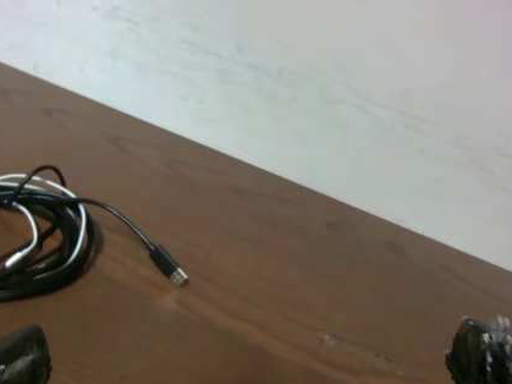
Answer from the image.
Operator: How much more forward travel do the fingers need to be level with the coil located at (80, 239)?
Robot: In the gripper's forward direction, the gap from the tips to the coil located at (80, 239) measures 9.1 in.
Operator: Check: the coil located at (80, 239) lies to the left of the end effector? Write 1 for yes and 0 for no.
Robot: 1
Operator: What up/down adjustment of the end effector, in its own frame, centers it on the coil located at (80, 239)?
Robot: For the arm to point straight at the coil located at (80, 239), its up/down shift in the gripper's own frame is 3.4 in down.
